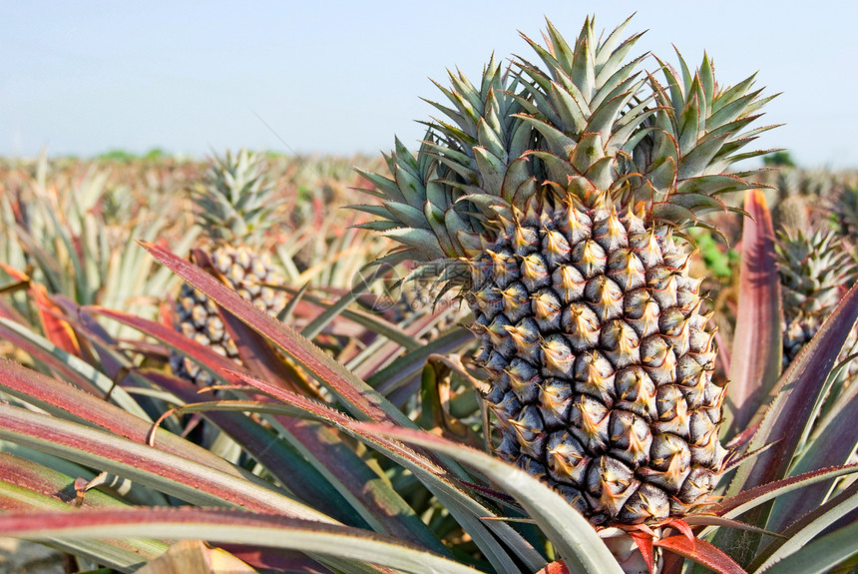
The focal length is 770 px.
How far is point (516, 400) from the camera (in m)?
0.40
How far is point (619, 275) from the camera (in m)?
0.38
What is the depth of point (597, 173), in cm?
39.2
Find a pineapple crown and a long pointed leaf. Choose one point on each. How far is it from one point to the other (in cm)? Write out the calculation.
Pineapple crown: at (565, 147), depth ≈ 39.6 cm
Long pointed leaf: at (755, 317), depth ≈ 53.8 cm
Gap in the image plane ≈ 18.4 cm
Depth gap = 53.8 - 39.6 = 14.2 cm
Distance = sqrt(gap in the image plane^2 + depth gap^2) = sqrt(18.4^2 + 14.2^2) = 23.2 cm
